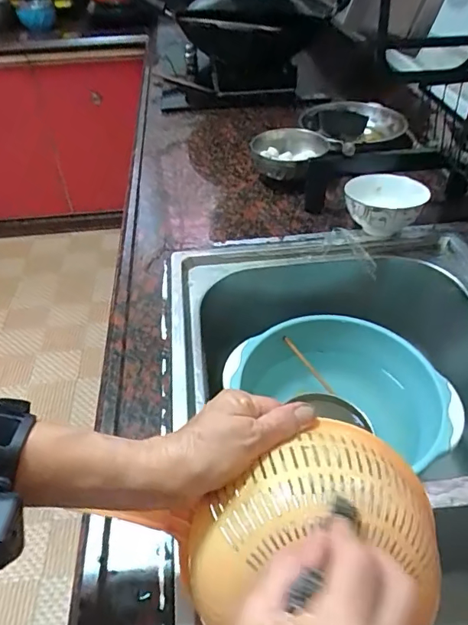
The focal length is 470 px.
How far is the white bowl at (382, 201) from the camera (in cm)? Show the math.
Edges: (344, 195), (431, 195)
Actual size ≈ 13.7 cm
Size in pixels = 431 - 344 = 87 px
Distance = focal length · actual size / size in pixels = 470 · 13.7 / 87 = 74.0 cm
